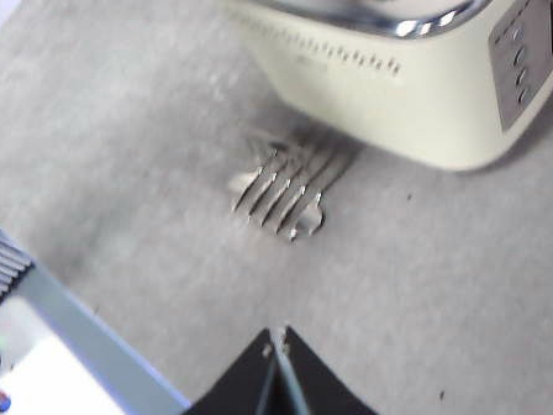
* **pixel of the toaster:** (x=416, y=52)
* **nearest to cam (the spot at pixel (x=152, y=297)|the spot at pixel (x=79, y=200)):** the spot at pixel (x=152, y=297)
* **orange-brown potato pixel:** not in the image
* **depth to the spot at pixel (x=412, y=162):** 49 centimetres
